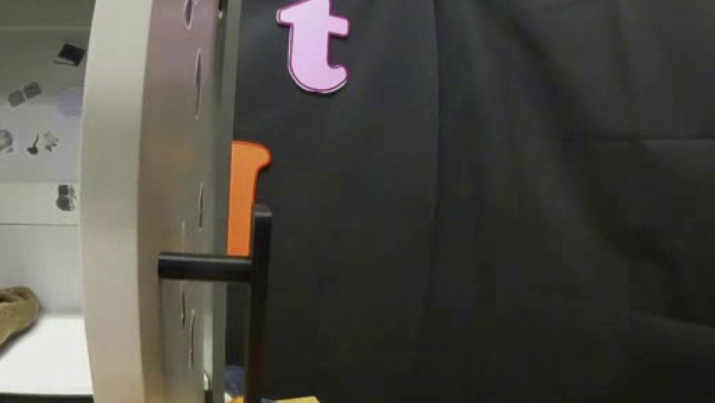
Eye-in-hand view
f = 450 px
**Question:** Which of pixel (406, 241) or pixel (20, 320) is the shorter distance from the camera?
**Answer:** pixel (20, 320)

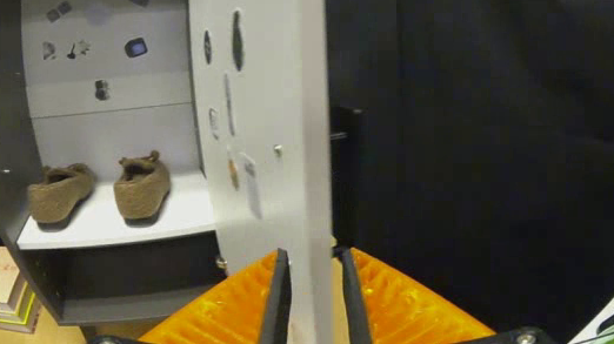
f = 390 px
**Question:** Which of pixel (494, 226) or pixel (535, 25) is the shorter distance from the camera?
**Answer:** pixel (535, 25)

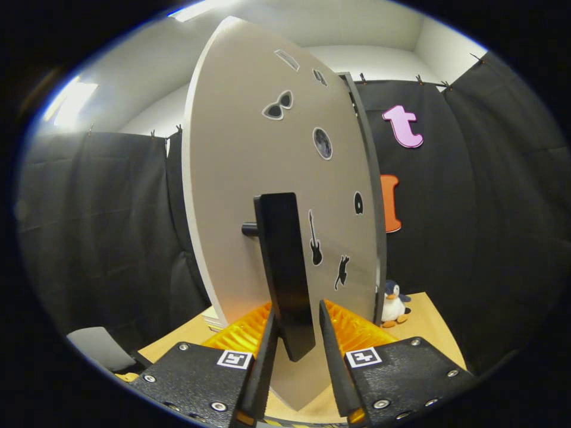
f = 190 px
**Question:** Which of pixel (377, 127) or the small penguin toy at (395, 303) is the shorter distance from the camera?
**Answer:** small penguin toy at (395, 303)

